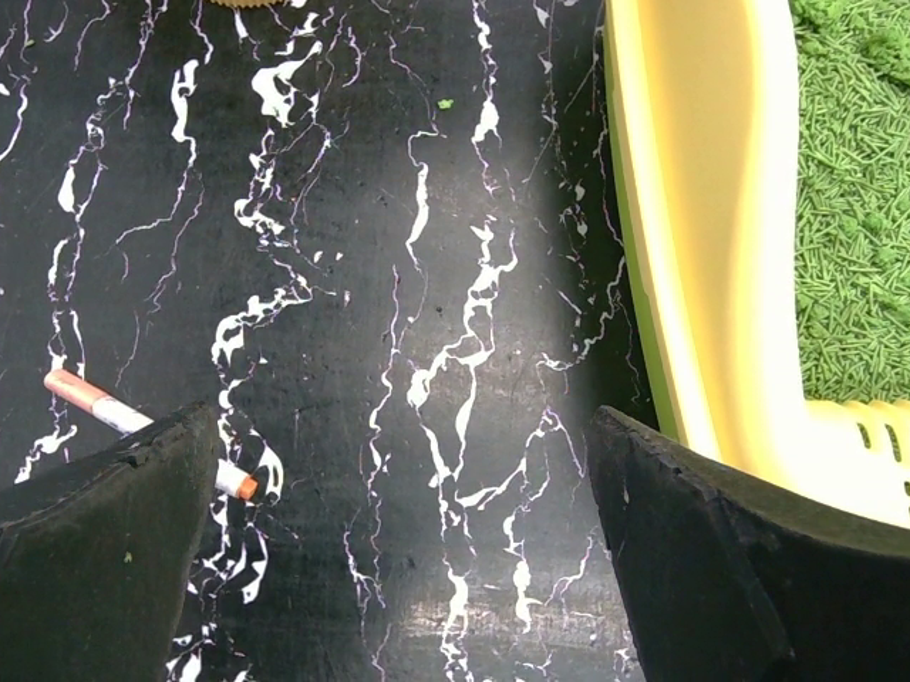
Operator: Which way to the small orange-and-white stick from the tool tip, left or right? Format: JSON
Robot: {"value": "left"}
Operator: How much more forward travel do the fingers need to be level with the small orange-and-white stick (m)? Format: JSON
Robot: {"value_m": 0.103}
